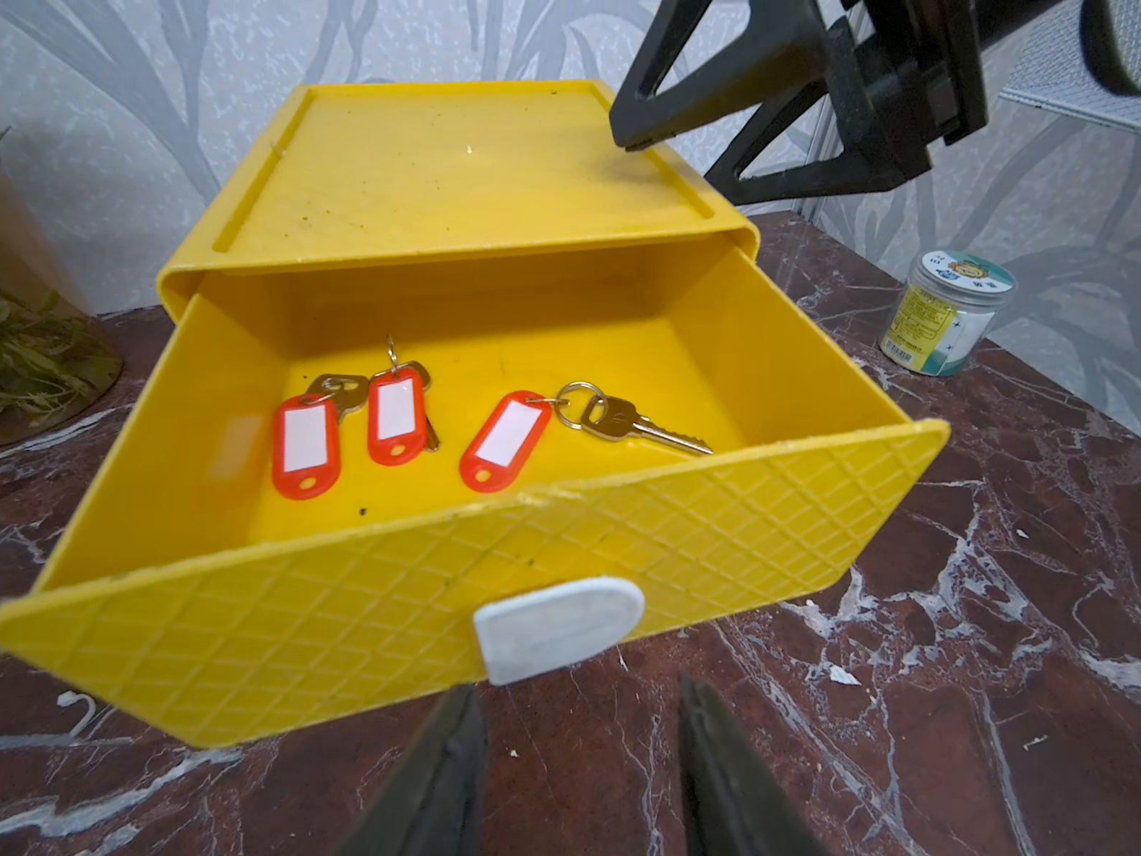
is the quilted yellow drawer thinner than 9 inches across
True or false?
true
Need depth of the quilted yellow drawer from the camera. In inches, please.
about 3.8 inches
